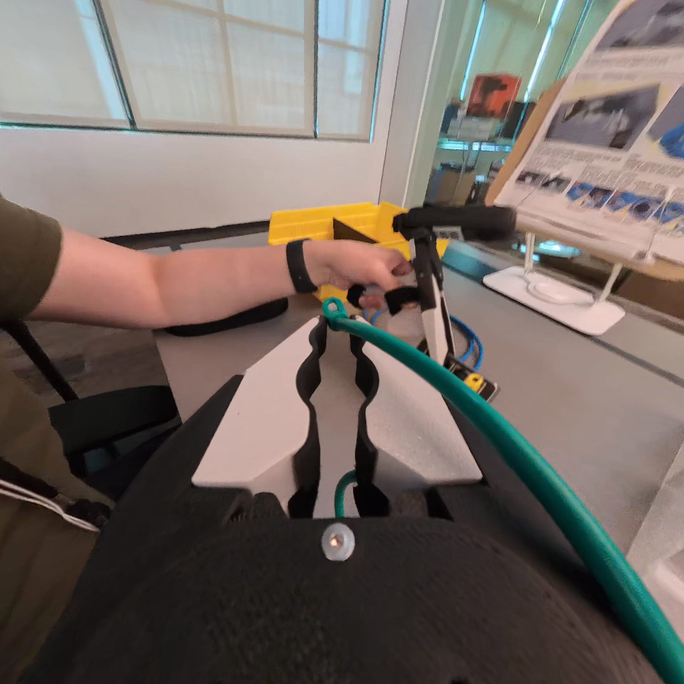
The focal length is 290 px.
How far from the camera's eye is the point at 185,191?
2416 millimetres

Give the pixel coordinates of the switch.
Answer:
[470,377]

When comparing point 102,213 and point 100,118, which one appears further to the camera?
point 102,213

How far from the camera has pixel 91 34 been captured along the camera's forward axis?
1.77 metres

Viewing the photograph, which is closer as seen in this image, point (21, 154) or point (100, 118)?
point (21, 154)

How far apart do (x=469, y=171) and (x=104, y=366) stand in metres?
3.95

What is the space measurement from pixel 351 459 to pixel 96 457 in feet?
1.60

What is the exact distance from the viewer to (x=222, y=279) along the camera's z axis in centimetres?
36.6

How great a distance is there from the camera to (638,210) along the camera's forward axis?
40.2cm

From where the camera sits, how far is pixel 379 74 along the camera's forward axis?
2.84 m

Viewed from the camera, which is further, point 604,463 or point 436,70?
point 436,70

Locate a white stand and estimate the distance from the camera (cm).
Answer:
(553, 295), 56.6 cm

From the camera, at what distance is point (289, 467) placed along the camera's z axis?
0.07 m

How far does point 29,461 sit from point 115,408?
196mm

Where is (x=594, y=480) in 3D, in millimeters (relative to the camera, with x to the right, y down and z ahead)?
(246, 136, 280)

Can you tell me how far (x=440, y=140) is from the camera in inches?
134.54

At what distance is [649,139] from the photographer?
0.39 metres

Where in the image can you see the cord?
[518, 436]

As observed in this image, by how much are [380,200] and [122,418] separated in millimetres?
3824

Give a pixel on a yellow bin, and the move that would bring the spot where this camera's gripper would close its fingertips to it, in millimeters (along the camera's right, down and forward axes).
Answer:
(333, 226), offset (-17, -239, 466)

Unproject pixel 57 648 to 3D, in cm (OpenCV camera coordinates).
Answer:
(-4.2, 4.5, 4.2)
